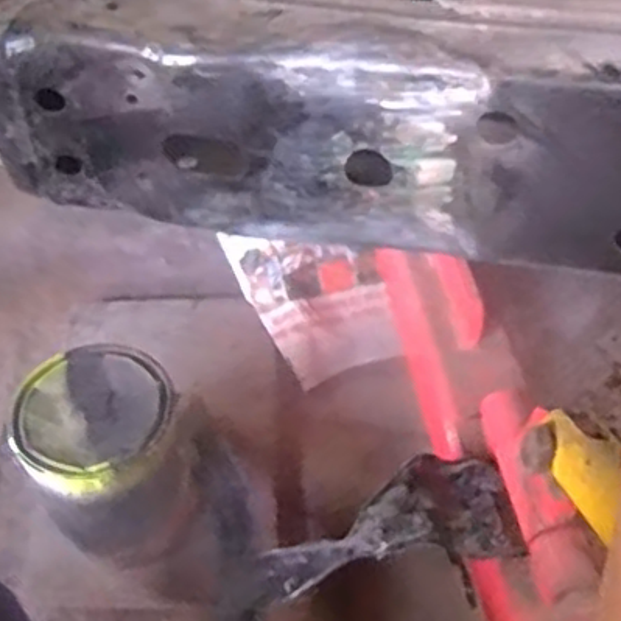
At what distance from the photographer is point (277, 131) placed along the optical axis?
1.353 ft

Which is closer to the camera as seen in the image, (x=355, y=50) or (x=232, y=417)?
(x=355, y=50)

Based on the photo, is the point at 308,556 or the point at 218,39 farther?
the point at 308,556

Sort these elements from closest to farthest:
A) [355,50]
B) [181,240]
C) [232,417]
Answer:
1. [355,50]
2. [232,417]
3. [181,240]

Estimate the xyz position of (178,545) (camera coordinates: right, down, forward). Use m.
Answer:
(-0.147, 0.262, 0.949)

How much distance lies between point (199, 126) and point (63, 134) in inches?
3.12

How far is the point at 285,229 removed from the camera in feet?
1.51

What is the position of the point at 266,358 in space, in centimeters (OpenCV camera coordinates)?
(-5.7, 6.3, 112.2)

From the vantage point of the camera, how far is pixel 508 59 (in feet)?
1.23

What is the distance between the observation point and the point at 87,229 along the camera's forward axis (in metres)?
1.35

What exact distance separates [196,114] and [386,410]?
737 millimetres

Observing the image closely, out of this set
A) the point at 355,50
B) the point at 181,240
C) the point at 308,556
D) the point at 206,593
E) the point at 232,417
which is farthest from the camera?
the point at 181,240

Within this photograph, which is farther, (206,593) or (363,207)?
(206,593)

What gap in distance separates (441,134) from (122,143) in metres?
0.16

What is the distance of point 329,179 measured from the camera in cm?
43.1

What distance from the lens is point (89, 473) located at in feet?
2.61

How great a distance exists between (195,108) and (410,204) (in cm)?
11.3

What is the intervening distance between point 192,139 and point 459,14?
0.447 ft

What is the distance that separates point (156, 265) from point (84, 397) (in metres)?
0.48

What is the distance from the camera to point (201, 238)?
1.32 meters

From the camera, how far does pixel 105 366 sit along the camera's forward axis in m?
0.88

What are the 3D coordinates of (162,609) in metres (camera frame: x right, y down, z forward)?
(-0.163, 0.329, 0.934)

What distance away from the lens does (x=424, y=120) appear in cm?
40.0
